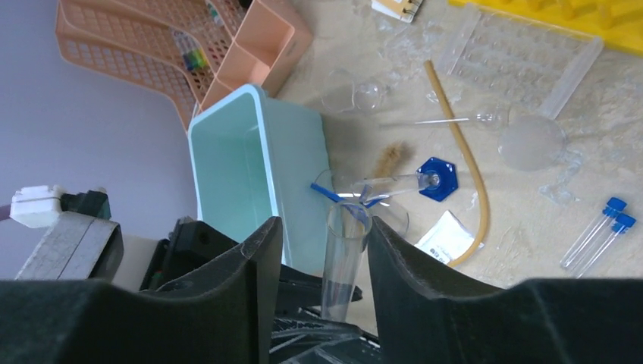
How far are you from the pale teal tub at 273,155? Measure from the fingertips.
0.292m.

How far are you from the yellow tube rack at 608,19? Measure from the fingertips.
0.328m.

